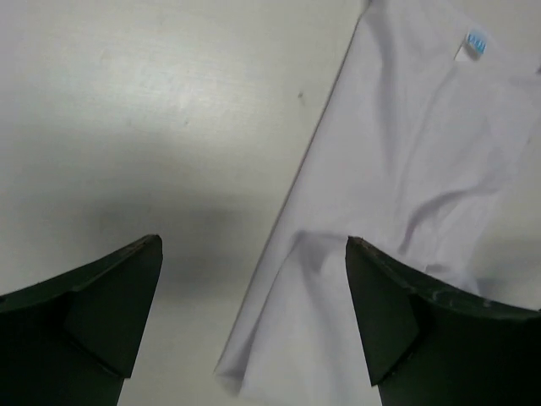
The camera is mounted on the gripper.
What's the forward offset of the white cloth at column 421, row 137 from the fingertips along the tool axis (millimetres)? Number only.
154
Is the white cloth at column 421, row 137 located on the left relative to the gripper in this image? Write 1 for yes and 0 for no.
0
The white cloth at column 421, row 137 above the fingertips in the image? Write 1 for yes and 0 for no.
1
